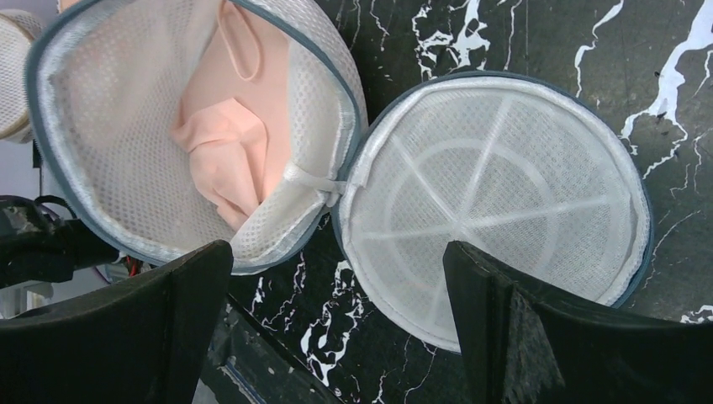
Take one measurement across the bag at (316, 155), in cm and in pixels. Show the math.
Real size ≈ 30.7 cm
Endpoints: (29, 72), (650, 253)
Size in the image = √((650 − 29)² + (253 − 72)²) = 647 px
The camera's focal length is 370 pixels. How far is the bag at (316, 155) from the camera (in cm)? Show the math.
Depth = focal length × real size ÷ size in the image = 370 × 30.7 ÷ 647 = 17.6 cm
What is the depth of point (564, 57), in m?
0.179
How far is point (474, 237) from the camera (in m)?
0.191
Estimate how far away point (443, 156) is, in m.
0.197
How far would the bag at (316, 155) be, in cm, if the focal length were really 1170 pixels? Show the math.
Depth = focal length × real size ÷ size in the image = 1170 × 30.7 ÷ 647 = 55.5 cm
